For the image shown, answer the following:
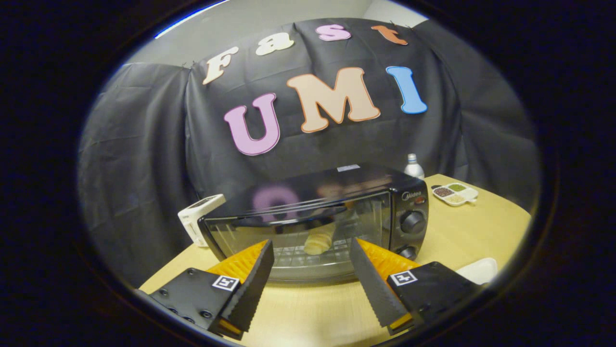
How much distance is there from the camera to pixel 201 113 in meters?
0.668

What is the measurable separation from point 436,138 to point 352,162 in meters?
0.469

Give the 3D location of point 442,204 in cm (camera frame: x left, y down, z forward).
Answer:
(-42.5, 9.3, 37.6)

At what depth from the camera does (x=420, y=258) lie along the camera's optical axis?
0.738 ft

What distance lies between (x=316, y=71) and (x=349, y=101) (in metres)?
0.229

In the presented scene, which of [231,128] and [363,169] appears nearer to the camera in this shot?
[363,169]

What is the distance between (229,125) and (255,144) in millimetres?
201

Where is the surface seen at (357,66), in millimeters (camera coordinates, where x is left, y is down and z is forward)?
(-209, -596, 514)

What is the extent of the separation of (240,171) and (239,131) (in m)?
0.228

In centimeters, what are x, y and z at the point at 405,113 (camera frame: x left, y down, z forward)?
(-42.2, -34.4, 55.5)

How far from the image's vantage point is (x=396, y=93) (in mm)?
530

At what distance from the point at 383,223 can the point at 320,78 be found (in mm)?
685

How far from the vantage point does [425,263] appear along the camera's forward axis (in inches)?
8.00

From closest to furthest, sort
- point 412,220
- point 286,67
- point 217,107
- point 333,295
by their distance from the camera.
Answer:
1. point 412,220
2. point 333,295
3. point 286,67
4. point 217,107

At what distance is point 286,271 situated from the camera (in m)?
0.222

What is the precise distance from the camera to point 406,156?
2.021ft

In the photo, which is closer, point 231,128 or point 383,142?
point 383,142

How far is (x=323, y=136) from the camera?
63.0 centimetres

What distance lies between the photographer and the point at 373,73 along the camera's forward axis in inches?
20.21

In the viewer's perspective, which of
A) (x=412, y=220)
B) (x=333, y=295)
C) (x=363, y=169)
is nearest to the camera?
(x=412, y=220)

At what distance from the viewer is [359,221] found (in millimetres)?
181

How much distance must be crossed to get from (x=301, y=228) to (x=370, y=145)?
57.1 centimetres
